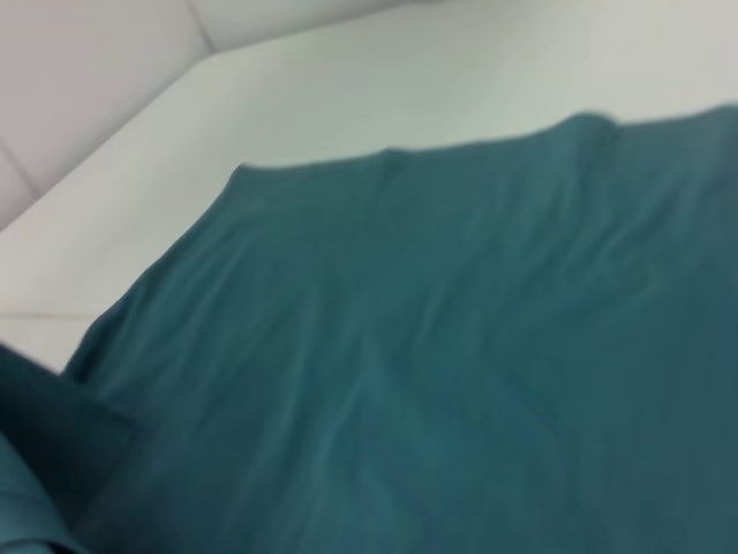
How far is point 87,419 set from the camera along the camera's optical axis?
433 millimetres

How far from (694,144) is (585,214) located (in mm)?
87

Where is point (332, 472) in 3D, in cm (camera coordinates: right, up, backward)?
(-2.2, -10.0, -36.4)

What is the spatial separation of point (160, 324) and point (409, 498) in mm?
286

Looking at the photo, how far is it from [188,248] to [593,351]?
39.0 cm

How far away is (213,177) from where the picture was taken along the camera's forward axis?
0.747m

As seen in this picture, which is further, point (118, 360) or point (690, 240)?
point (118, 360)

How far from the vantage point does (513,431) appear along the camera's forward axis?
33.9 cm

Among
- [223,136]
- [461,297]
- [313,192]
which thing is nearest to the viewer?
[461,297]

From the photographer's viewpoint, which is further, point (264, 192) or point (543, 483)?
point (264, 192)

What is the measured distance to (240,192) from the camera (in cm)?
67.9

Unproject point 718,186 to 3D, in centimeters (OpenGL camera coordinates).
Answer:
(20.3, 5.6, -41.8)

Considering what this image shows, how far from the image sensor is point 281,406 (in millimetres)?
414

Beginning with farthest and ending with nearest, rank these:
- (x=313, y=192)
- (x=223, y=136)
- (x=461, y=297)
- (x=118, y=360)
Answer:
(x=223, y=136)
(x=313, y=192)
(x=118, y=360)
(x=461, y=297)

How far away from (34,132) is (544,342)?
0.799 meters

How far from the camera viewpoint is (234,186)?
0.695m

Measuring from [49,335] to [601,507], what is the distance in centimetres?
49.2

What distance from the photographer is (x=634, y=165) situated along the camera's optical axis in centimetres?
46.5

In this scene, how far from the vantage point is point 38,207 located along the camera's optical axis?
0.891m

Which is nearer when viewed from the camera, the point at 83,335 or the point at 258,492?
the point at 258,492

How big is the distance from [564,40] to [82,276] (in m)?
0.511

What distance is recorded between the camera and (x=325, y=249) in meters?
0.531

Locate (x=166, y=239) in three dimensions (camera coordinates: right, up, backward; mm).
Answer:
(-199, 39, -668)
